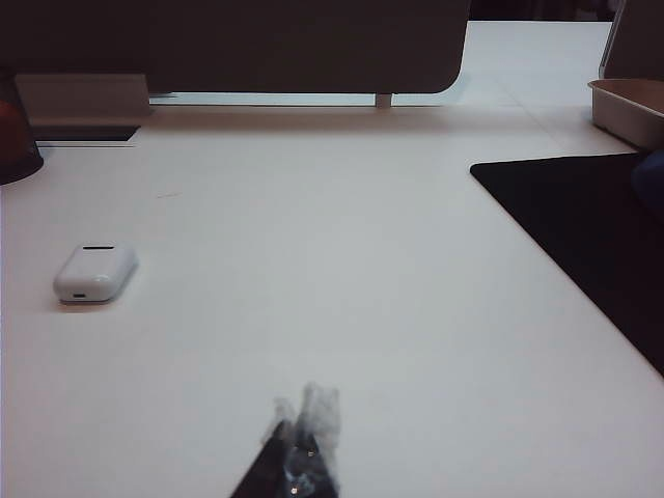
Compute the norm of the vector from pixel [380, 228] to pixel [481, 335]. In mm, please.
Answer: 142 mm
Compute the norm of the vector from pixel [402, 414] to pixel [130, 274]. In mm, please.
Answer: 228 mm
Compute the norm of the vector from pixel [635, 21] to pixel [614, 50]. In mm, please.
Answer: 42 mm
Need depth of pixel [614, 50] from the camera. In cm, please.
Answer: 65.8 cm
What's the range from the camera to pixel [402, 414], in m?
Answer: 0.255 m
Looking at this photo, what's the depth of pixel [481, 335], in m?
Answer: 0.305 m
